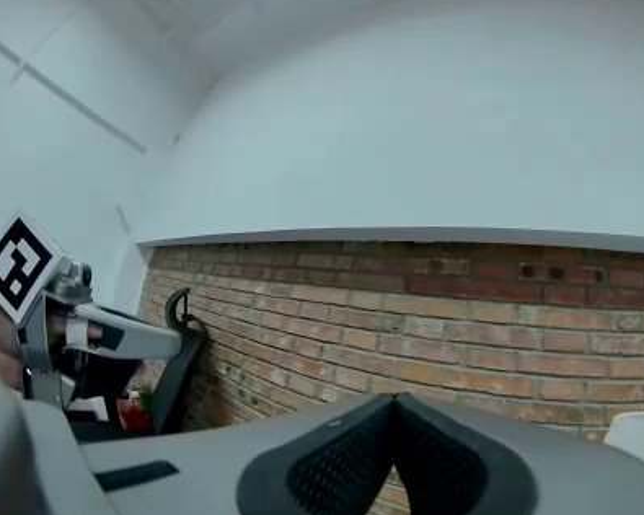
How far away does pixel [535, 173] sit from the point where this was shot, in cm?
42.4 centimeters

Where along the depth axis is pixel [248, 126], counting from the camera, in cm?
131.9 centimeters

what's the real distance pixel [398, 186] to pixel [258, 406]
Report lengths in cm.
87.5 centimeters

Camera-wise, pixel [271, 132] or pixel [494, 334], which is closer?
Pixel [494, 334]

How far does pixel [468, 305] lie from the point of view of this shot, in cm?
55.2 centimeters

